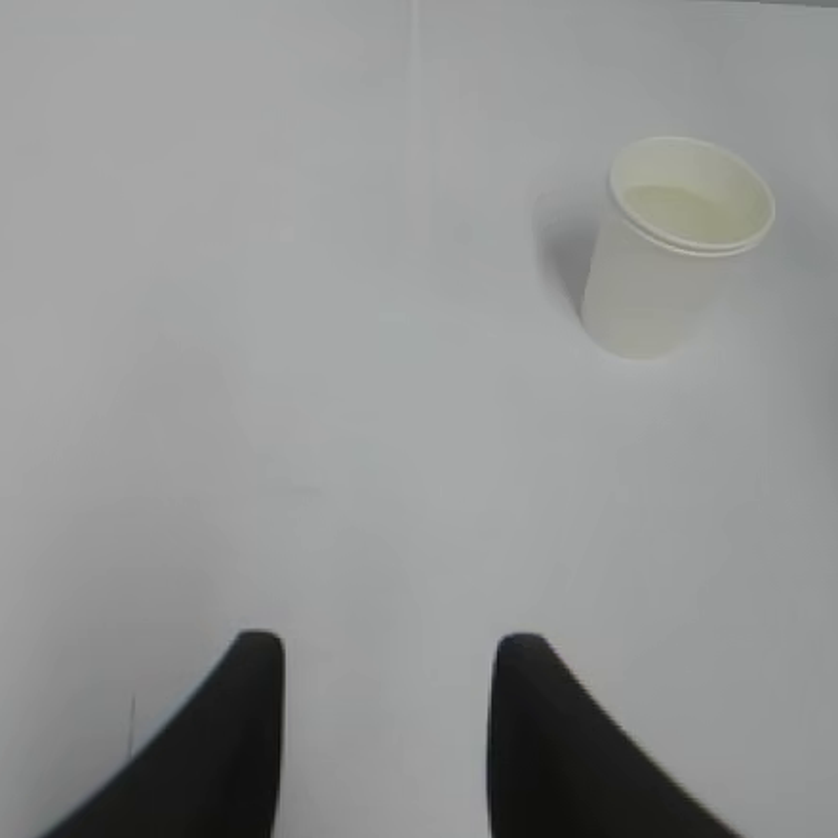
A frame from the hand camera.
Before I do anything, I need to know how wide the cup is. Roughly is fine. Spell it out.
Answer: six centimetres
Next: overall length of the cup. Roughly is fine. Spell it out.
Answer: ten centimetres
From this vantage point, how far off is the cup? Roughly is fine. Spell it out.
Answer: forty-five centimetres
